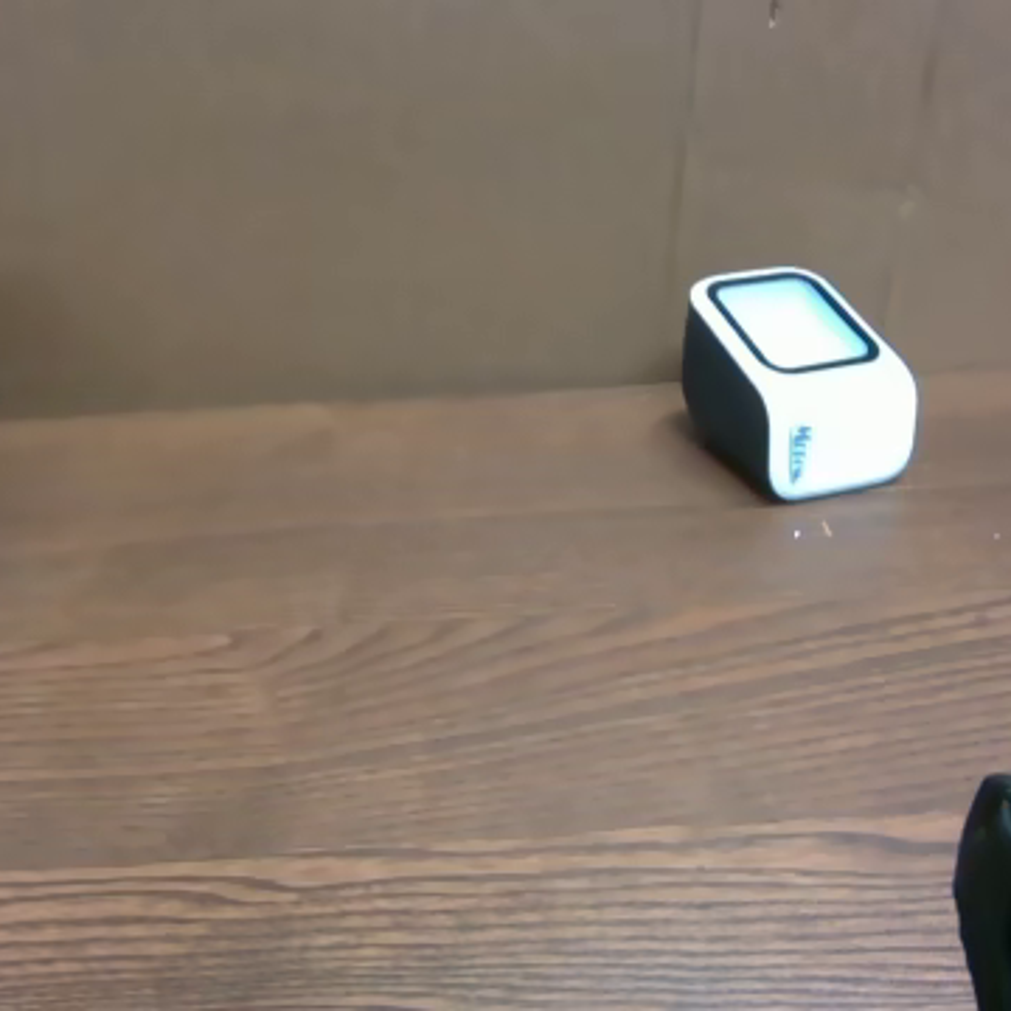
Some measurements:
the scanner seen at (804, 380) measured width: 117mm
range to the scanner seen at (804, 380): 463mm
